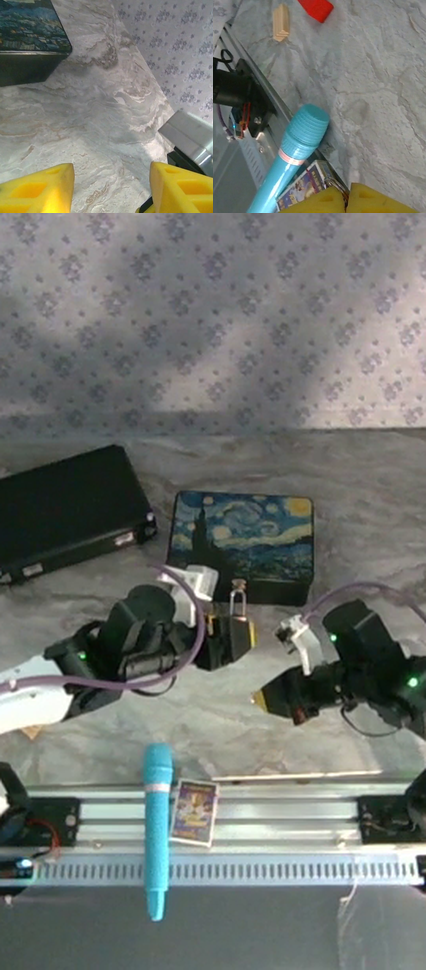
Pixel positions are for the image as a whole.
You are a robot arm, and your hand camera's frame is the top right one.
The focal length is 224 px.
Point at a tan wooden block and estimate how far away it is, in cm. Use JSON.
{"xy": [280, 22], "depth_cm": 38.5}
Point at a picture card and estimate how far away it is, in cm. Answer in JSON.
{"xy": [305, 185], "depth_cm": 26.4}
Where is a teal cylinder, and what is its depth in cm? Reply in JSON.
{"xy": [288, 173], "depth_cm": 27.6}
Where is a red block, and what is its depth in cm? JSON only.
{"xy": [313, 2], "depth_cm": 30.2}
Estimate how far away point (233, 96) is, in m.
0.391
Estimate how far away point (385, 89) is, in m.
0.237
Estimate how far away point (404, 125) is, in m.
0.215
